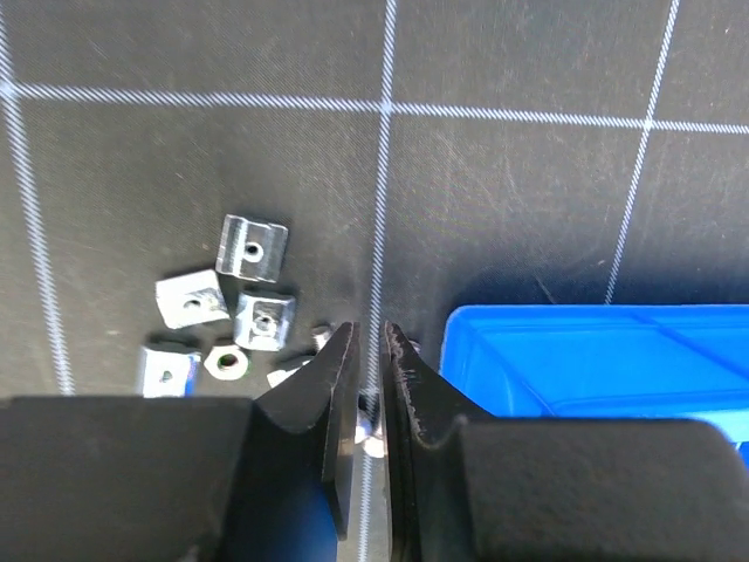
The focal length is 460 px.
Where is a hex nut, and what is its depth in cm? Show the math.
Location: (227, 363)
Opposite edges: (204, 362), (249, 362)
Size in pixels = 249 − 204 = 45 px
True size ≈ 1.6 cm
Depth = focal length × true size / size in pixels = 460 × 1.6 / 45 = 16.4 cm
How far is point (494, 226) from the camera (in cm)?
17.4
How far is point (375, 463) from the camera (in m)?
0.198
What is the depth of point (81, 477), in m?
0.031
